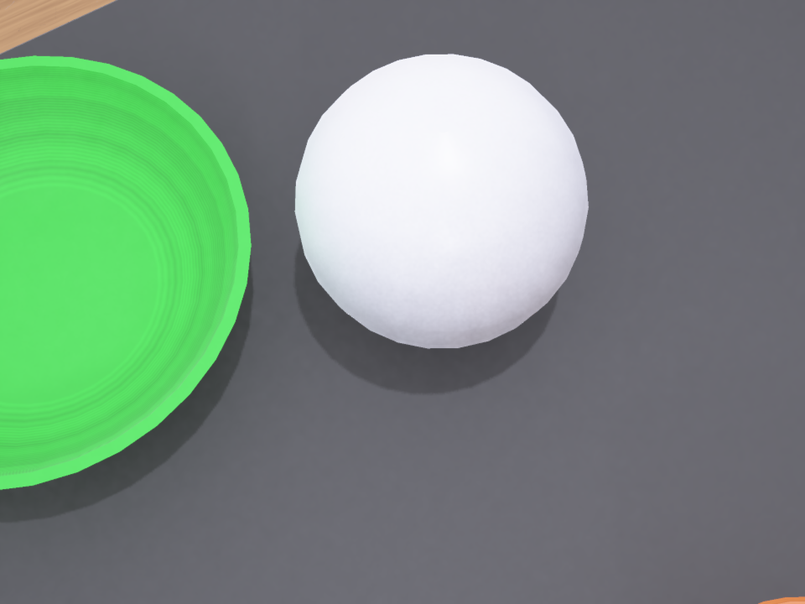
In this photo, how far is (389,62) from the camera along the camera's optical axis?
1.059 ft

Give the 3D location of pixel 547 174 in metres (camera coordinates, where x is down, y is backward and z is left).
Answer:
(-0.027, -0.241, -0.030)

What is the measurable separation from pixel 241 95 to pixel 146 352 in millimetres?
81

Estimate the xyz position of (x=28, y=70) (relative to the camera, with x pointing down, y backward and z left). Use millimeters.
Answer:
(-60, -295, 97)

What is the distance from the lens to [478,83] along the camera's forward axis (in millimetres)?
243

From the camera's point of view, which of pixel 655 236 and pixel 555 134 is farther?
pixel 655 236

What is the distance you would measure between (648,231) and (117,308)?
5.47 inches

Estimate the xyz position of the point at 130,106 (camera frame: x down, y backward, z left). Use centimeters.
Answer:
(-5.1, -29.7, 7.1)

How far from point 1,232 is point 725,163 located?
0.193 meters

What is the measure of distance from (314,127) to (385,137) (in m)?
0.082

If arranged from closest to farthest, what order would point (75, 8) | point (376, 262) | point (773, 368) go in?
point (376, 262) < point (773, 368) < point (75, 8)

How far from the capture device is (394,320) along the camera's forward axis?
25.0 centimetres

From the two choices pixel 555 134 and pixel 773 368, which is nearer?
pixel 555 134

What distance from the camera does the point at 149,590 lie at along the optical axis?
0.267 metres

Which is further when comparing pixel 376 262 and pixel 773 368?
pixel 773 368

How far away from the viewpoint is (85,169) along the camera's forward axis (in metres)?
0.305

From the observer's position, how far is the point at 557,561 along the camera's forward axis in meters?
0.267

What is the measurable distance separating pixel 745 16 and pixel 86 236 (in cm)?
19.4

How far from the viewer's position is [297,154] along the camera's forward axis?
31.2 centimetres

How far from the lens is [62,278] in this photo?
29.4 cm

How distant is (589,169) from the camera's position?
30.8cm

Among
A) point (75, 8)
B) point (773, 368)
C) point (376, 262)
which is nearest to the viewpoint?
point (376, 262)

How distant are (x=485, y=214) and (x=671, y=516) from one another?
9.1cm
